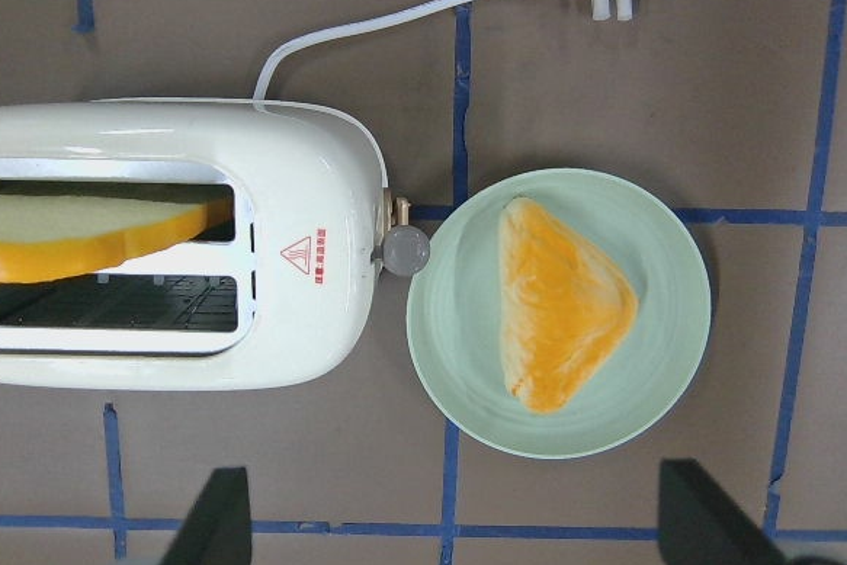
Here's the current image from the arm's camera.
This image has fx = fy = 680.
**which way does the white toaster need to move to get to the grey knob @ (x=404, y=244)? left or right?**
Right.

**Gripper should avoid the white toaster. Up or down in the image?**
Down.

